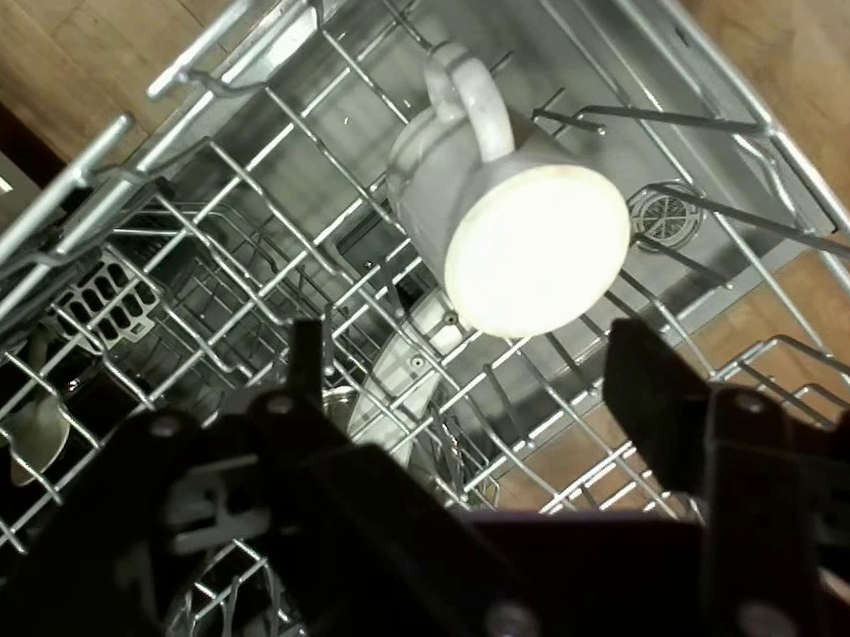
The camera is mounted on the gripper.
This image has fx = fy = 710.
Length of the white cup at (511,216) (longest side)? No need to be exact. Spell it out.
Answer: One hundred twenty-one millimetres.
How wide is the white cup at (511,216) from the gripper's point of view? No need to be exact. Spell it out.
Answer: Seventy-three millimetres.
Please report the distance between the lens and the handle at (463,91). No need to be exact. Spell it out.
Answer: Two hundred seventy-five millimetres.
